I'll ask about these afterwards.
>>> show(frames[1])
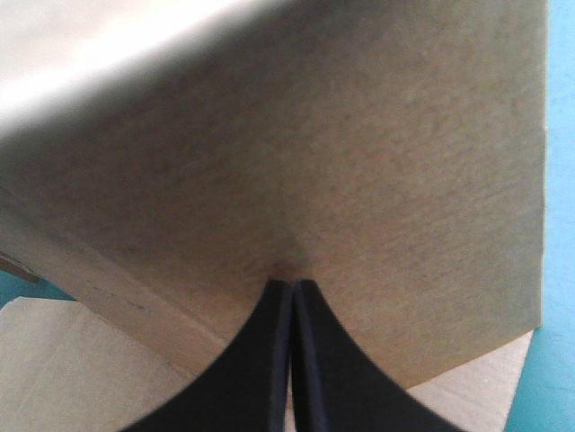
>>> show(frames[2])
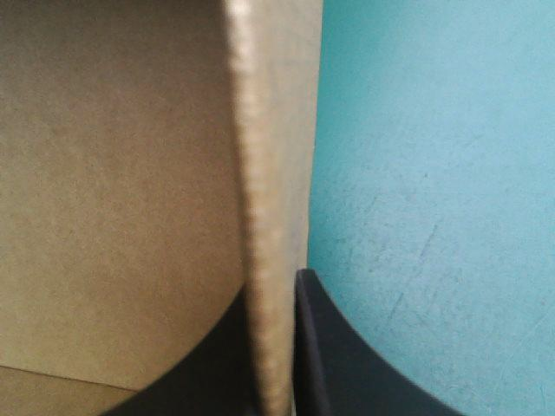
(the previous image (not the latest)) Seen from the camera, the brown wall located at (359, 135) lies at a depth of 9.4 centimeters.
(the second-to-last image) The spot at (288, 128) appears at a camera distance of 8.7 centimeters.
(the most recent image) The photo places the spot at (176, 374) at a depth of 7.0 centimeters.
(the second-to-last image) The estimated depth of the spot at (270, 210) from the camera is 10.1 centimeters.
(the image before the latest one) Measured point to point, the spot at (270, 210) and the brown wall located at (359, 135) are 2.6 centimeters apart.
